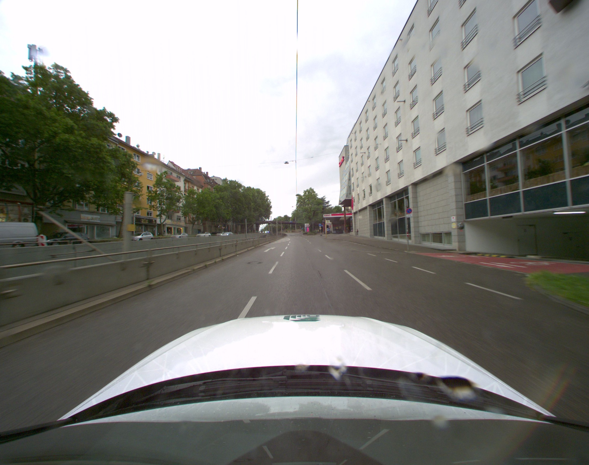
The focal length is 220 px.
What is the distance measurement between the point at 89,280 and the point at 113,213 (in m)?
36.6

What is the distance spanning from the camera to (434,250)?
1557cm

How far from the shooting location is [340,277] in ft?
24.2

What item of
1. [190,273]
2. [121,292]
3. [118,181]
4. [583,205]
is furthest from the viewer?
[118,181]

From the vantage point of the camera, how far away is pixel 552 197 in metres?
10.1

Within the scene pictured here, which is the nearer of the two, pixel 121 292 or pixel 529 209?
pixel 121 292

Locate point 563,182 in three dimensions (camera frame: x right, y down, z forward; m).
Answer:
(11.58, -2.10, 9.62)

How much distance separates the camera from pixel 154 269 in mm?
7085

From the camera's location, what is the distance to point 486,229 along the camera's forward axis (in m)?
15.4

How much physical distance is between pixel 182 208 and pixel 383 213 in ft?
152

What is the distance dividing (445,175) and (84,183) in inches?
1579

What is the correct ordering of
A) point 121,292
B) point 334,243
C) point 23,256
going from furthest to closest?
point 334,243 → point 23,256 → point 121,292

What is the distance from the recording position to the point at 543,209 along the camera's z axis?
1048cm

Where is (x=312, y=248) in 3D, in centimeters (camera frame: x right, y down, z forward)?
(127, 165, 2083)

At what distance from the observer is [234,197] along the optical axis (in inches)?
2986

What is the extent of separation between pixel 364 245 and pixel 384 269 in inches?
542

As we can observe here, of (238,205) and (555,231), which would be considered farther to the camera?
(238,205)

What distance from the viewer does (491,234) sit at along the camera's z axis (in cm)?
1543

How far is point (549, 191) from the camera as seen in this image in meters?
10.2

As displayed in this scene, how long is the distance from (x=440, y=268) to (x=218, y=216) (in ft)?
256

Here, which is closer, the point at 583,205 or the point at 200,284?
the point at 200,284

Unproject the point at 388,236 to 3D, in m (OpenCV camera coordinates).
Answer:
(11.10, 0.67, 27.39)

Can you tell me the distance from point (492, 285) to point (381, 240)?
20.4 meters
